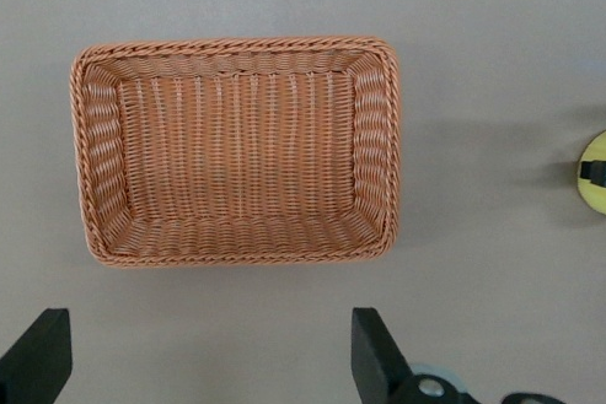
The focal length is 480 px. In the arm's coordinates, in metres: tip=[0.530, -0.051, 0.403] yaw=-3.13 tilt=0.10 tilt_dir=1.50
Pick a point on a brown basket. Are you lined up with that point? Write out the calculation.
Brown basket: at (229, 151)
Spot straight below the gripper: (236, 129)
Gap right in the picture ≈ -0.008 m
Gap up in the picture ≈ -0.027 m
Picture right, in the arm's axes = (cos(yaw), sin(yaw)) = (cos(-3.13), sin(-3.13)) = (-1.000, -0.012)
Picture up, in the arm's axes = (-sin(yaw), cos(yaw)) = (0.012, -1.000)
Move = gap right × picture right + gap up × picture up = -0.008 × (-1.000, -0.012) + (-0.027) × (0.012, -1.000) = (0.008, 0.027) m
New position = tip + move = (0.530, -0.051) + (0.008, 0.027) = (0.538, -0.024) m
Length of the move = √(0.008² + 0.027²) = 0.028 m
Lined up (within 0.02 m)? 0.028 ≥ 0.02, so no
